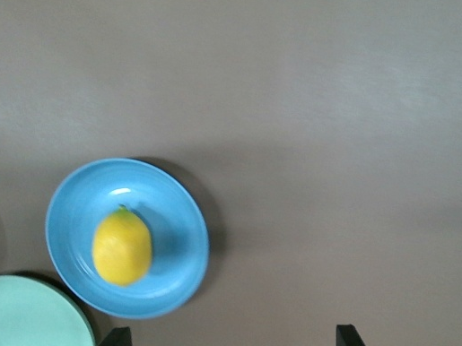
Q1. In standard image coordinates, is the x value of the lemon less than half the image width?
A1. Yes.

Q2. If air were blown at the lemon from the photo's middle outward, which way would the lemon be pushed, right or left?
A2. Left.

